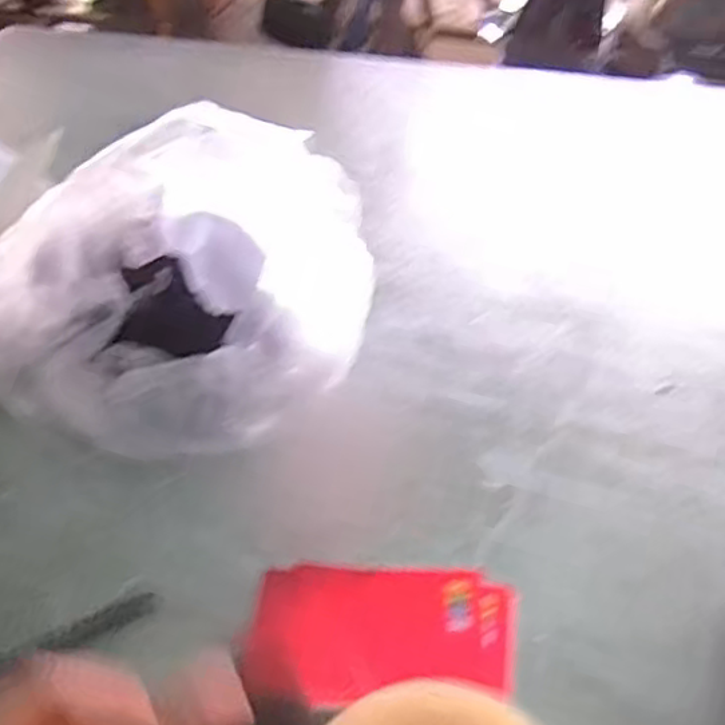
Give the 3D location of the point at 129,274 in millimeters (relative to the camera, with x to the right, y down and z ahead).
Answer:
(-180, -69, 651)

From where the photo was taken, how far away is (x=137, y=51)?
1.122m

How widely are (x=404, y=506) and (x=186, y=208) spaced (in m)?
0.259

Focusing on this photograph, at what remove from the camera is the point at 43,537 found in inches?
22.30

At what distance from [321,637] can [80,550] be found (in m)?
0.176

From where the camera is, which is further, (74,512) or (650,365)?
(650,365)

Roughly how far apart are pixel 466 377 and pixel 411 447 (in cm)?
8.3

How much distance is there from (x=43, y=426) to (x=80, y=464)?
0.173 ft

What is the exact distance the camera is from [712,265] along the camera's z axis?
0.835m

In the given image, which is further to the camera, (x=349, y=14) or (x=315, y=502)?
(x=349, y=14)

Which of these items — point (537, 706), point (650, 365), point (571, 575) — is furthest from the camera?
point (650, 365)

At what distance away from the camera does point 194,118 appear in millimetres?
587

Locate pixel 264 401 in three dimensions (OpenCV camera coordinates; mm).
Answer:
(-68, 26, 595)

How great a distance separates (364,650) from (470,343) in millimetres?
285

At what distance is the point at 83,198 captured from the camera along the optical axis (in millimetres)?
598

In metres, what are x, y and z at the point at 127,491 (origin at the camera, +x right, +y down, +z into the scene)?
(-0.159, 0.086, 0.593)

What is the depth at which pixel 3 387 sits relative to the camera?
619mm

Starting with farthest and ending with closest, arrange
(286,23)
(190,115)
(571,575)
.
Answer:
(286,23), (190,115), (571,575)

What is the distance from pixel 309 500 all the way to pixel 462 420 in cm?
12.9

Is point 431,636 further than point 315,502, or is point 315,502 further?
point 315,502

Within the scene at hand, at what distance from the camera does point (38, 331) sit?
0.599m

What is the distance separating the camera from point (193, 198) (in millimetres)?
593

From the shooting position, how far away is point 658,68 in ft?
7.973
